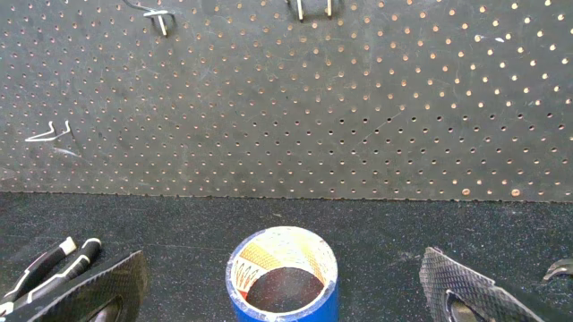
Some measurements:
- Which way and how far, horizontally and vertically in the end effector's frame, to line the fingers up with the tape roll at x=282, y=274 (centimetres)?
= left: 0.5 and down: 15.4
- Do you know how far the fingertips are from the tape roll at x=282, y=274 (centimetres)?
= 19.9
